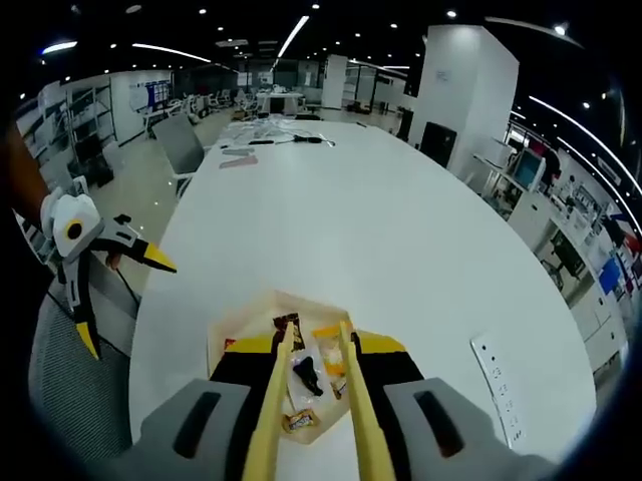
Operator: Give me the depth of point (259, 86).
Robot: About 4898 mm.
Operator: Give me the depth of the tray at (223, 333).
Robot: About 251 mm.
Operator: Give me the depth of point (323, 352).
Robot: About 247 mm.
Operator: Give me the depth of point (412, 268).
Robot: About 404 mm.
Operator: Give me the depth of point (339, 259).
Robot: About 407 mm.
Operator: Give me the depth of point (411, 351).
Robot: About 273 mm.
